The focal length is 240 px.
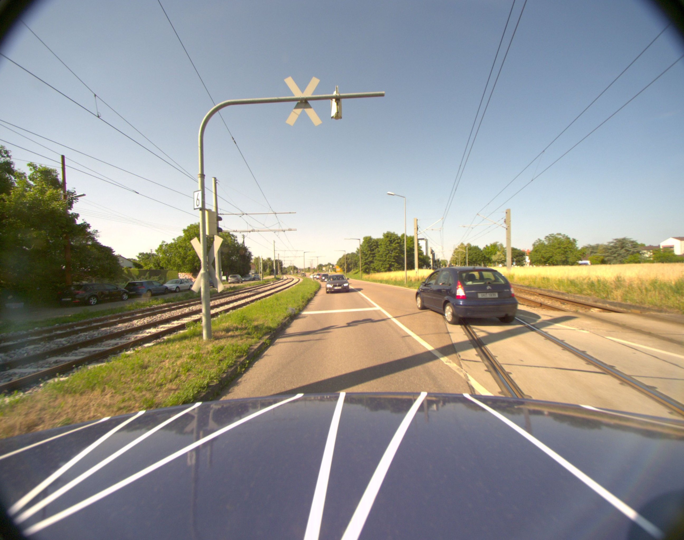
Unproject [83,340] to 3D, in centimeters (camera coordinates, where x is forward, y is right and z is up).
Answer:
(725, -785, -206)

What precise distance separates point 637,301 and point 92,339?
1783 cm

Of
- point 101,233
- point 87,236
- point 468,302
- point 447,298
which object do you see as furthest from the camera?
point 101,233

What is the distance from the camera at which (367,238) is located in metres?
64.0

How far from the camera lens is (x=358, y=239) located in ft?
167

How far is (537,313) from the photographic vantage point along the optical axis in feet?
15.2

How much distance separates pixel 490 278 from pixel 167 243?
61752 millimetres

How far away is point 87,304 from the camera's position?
1528cm

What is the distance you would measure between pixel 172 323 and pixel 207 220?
627 centimetres

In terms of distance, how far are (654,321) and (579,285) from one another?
559 centimetres

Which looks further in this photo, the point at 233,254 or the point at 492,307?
the point at 233,254

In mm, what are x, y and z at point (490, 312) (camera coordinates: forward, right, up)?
(4781, 2933, -796)

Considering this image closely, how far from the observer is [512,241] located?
24489 mm

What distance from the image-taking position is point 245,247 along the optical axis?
61929 mm

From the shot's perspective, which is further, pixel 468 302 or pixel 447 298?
pixel 447 298

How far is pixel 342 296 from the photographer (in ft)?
54.8

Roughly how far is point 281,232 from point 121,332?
1673cm

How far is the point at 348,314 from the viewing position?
9.33 m

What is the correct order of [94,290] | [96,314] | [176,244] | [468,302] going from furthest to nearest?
1. [176,244]
2. [94,290]
3. [96,314]
4. [468,302]

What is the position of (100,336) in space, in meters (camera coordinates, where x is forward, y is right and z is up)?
(7.69, -7.79, -2.04)

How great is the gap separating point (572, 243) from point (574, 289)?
83.7m

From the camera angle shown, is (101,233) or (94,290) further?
(101,233)

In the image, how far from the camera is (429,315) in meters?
7.63
